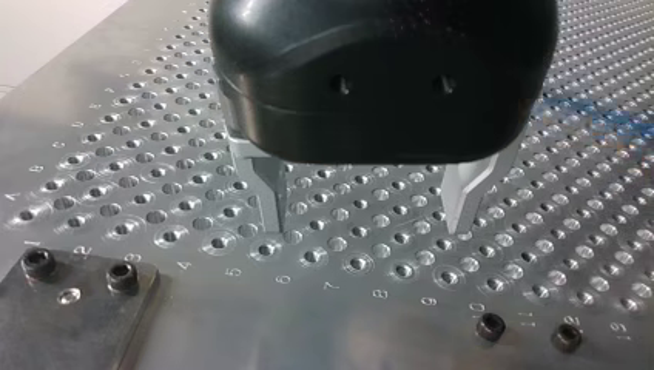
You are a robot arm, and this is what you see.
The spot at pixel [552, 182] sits 27 centimetres from the camera.
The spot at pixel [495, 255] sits 22 centimetres from the camera.
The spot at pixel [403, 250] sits 21 centimetres from the camera.
